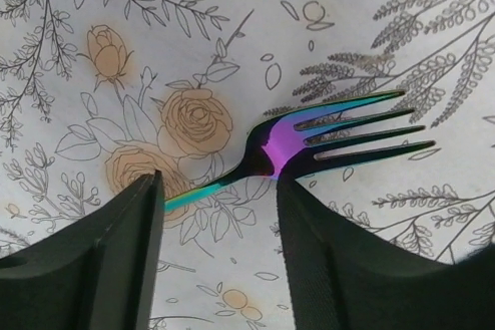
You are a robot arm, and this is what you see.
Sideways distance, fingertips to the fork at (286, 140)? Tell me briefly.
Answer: From here, 2 cm right.
